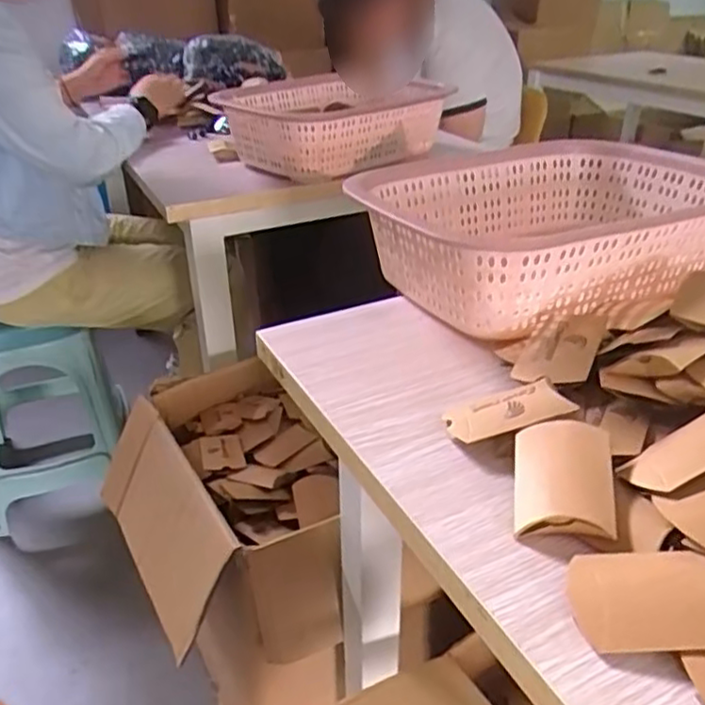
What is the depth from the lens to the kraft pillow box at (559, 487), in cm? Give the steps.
Edges: (567, 419), (567, 533)
Real span across the view ~ 7.0 cm
Span in pixels = 533 - 419 = 114 px
Focal length ~ 660 px
Depth = focal length * real span / span in pixels = 660 * 7.0 / 114 = 40.5 cm
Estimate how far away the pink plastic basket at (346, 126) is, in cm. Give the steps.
Edges: (229, 126), (454, 91)
Real span across the view ~ 39.5 cm
Span in pixels = sqrt((454 - 229)**2 + (126 - 91)**2) = 228 px
Depth = focal length * real span / span in pixels = 660 * 39.5 / 228 = 114.3 cm
